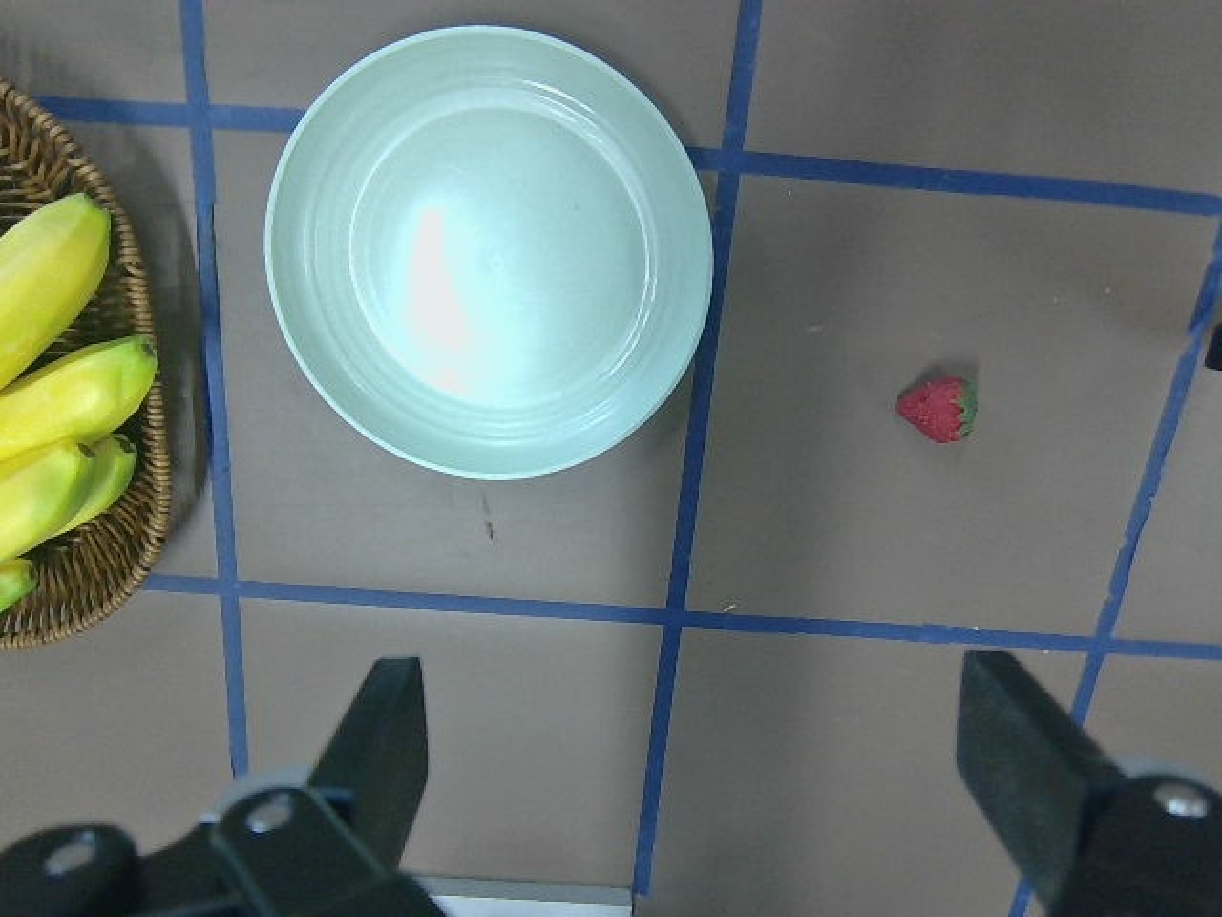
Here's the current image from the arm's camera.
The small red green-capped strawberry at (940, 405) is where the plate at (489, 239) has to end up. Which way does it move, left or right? right
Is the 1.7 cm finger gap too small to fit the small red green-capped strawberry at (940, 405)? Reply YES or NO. YES
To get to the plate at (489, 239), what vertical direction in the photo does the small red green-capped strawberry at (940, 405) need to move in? up
